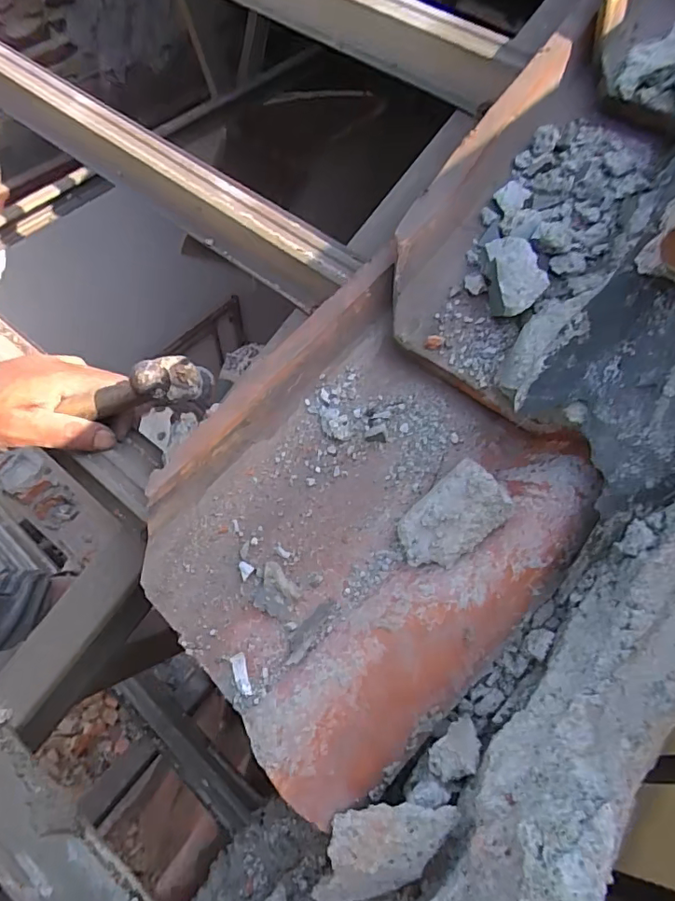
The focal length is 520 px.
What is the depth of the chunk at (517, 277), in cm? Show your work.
Edge pixels: (510, 235), (510, 318)
Actual size ~ 5.0 cm
Apparent size = 318 - 235 = 83 px
Depth = focal length * actual size / apparent size = 520 * 5.0 / 83 = 31.3 cm
